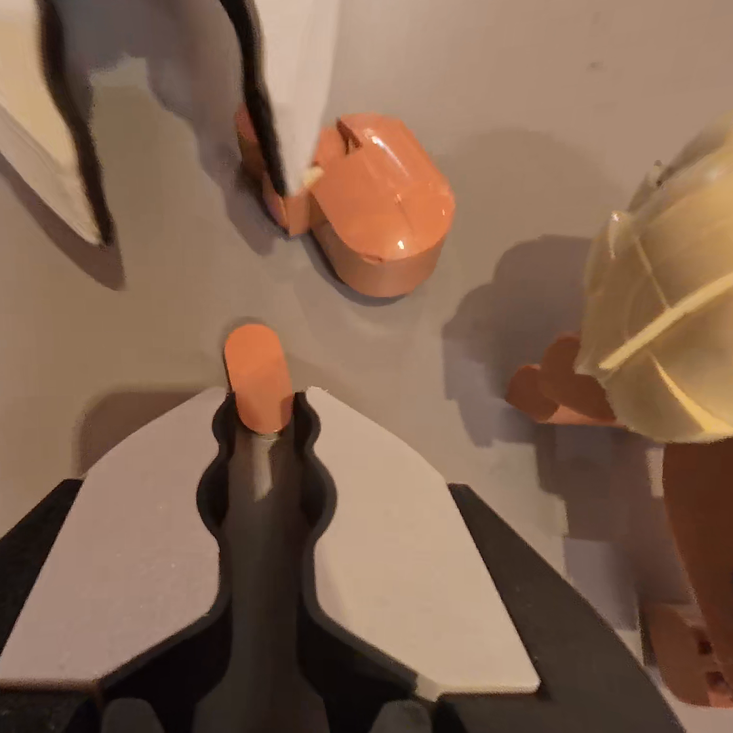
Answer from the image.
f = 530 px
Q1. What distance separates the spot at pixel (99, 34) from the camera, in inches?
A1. 7.0

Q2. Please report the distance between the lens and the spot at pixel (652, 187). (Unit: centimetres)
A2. 12.6

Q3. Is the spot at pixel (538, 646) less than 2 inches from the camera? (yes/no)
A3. no

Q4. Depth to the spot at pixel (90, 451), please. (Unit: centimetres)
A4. 13.2

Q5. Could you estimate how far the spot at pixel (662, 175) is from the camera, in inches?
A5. 4.9

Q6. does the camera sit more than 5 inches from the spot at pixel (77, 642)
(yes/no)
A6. no

